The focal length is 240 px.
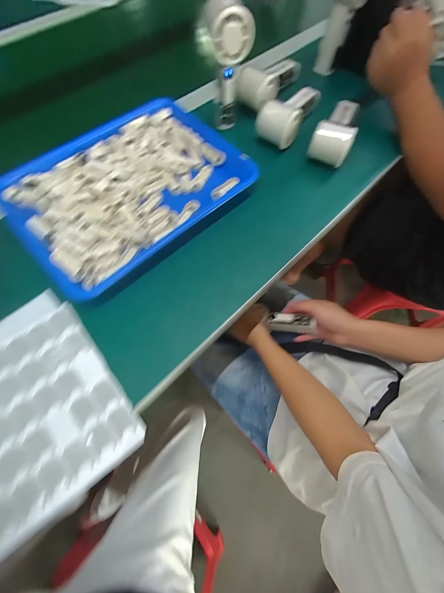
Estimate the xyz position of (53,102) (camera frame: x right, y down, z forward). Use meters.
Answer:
(-0.343, -0.394, 0.517)

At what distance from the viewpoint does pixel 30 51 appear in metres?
0.578

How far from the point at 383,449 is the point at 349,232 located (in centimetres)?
51.4

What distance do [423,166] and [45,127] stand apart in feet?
2.408

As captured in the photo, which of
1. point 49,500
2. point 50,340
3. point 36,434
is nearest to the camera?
point 49,500

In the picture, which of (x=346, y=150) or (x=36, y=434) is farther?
(x=346, y=150)

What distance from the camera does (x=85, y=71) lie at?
52.6 cm

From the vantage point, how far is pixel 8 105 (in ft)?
1.549

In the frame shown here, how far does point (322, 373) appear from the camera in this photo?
41.5 cm

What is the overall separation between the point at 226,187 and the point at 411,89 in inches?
14.56

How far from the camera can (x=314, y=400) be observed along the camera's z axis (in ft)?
1.056

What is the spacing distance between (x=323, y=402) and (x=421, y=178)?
430mm

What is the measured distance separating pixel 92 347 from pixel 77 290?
2.99 inches

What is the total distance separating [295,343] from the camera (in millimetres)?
485

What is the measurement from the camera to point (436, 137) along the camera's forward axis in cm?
41.0

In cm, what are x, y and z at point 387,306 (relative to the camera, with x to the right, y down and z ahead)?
(52.6, 3.4, 73.8)

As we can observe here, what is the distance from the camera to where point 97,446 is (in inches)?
10.15

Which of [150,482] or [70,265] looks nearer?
[70,265]

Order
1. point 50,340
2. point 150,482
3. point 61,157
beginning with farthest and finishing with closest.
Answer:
1. point 150,482
2. point 61,157
3. point 50,340

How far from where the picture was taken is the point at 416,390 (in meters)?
0.286

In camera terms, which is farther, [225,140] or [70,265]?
[225,140]

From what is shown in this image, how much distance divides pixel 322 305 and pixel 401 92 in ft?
1.306

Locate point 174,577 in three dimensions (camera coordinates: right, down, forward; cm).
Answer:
(-7.7, 46.4, 37.8)
